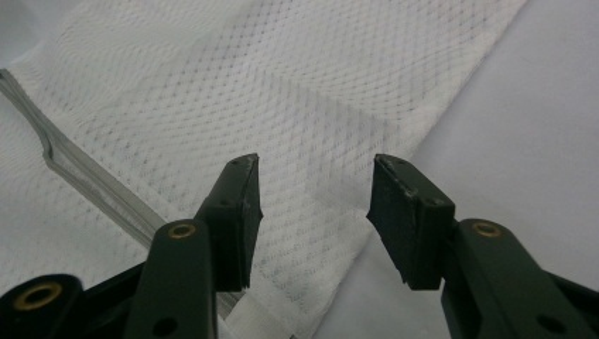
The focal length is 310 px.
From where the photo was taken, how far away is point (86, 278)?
15.4cm

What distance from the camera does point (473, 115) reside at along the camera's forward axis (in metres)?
0.164

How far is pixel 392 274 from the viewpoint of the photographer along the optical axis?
0.134 meters

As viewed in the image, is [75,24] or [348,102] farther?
[75,24]

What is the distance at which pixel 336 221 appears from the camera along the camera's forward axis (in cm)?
14.9

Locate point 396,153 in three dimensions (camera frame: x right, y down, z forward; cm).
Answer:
(4.9, -0.8, 15.5)

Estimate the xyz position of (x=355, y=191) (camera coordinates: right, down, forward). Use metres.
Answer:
(0.028, 0.011, 0.153)

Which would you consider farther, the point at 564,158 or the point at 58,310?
the point at 564,158

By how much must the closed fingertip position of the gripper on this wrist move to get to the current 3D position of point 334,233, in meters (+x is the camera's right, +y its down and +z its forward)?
(0.008, 0.024, 0.034)

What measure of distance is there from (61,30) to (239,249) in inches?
11.33

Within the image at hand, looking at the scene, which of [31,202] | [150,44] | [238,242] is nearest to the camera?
[238,242]

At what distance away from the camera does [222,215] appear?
0.072 meters

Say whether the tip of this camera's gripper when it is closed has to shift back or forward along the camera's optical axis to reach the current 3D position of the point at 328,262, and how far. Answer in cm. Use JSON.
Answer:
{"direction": "forward", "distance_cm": 2.8}

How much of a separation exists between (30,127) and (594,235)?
1.051ft

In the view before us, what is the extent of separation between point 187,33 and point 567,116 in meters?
0.237

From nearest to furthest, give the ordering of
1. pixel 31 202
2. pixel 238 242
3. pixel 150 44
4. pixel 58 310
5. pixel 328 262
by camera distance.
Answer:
pixel 58 310
pixel 238 242
pixel 328 262
pixel 31 202
pixel 150 44

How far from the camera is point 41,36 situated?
10.01 inches

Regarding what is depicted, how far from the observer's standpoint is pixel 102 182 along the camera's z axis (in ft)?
0.564

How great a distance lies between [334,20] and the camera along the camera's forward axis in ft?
0.697

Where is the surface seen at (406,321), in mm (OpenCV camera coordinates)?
(44, 62, 124)

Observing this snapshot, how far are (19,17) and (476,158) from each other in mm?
383

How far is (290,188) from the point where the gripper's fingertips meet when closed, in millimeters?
51

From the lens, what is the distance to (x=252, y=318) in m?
0.133

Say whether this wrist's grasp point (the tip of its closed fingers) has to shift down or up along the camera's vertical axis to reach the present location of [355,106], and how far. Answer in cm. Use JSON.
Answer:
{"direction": "up", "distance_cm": 4.2}

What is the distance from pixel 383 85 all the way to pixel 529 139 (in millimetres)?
79

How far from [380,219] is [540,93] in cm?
13.5

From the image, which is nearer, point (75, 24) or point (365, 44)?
point (365, 44)
